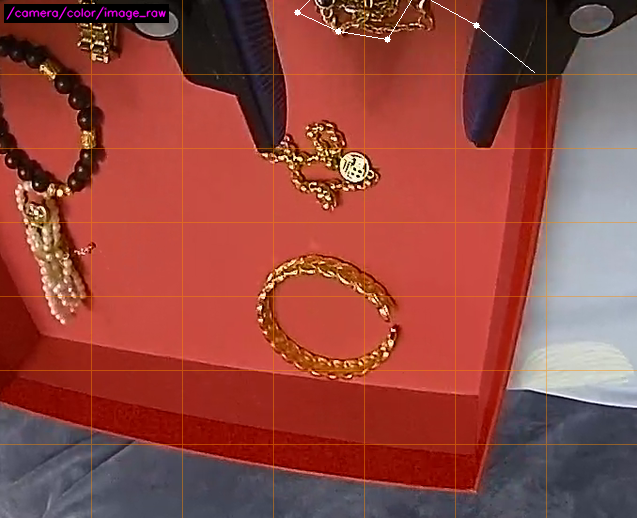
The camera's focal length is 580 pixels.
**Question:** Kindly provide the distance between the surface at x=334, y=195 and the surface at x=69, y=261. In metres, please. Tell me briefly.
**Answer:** approx 0.129 m

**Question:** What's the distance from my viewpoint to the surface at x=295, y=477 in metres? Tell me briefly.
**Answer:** That's 0.613 m.

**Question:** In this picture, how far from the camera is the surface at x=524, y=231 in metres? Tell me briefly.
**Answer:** Looks like 0.145 m.

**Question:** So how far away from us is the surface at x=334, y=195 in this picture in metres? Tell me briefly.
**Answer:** 0.197 m.

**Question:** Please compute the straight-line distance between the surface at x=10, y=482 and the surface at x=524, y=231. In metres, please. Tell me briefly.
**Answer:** Best guess: 0.740 m.

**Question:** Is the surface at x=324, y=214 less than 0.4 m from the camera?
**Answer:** yes

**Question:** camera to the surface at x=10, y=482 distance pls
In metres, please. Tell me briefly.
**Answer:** I'd say 0.644 m.

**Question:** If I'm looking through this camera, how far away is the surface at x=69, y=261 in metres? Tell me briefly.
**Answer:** It's about 0.246 m away.

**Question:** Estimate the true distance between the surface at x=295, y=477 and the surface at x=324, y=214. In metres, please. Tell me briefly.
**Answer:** It comes to 0.482 m.

